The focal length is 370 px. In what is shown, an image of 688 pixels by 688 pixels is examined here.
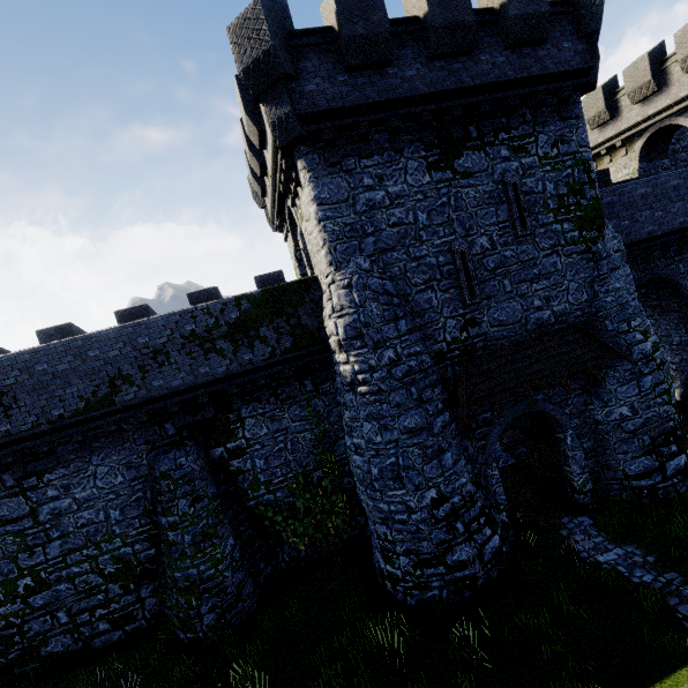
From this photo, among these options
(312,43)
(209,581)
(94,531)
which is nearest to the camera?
(312,43)

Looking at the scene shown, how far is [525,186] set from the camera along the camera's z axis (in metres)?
11.8

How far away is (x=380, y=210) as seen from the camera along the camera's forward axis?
35.8 feet

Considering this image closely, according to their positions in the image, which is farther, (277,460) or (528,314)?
(277,460)

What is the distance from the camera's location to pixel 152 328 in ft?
40.3

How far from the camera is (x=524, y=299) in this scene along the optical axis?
12.0 meters

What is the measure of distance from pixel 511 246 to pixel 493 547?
9439 mm

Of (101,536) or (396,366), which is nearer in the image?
(396,366)

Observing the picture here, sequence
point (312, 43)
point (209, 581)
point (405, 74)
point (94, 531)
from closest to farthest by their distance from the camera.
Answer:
1. point (312, 43)
2. point (405, 74)
3. point (209, 581)
4. point (94, 531)

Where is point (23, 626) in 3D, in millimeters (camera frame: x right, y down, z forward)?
(-10503, 9270, 12465)

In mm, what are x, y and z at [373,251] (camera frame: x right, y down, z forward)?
(889, -2764, 10949)

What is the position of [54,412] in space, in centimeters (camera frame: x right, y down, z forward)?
(-909, 216, 1187)

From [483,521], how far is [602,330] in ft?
24.8

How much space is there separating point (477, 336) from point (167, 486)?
36.7 feet

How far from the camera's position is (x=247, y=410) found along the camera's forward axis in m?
13.5

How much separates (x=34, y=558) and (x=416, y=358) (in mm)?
14040

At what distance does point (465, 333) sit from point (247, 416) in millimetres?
8166

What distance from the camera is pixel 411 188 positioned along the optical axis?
11084 millimetres

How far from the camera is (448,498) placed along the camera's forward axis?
35.0 feet

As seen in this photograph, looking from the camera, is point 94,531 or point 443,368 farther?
point 94,531

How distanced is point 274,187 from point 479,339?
9.62 metres

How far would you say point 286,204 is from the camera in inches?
593

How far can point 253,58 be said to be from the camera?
951 cm
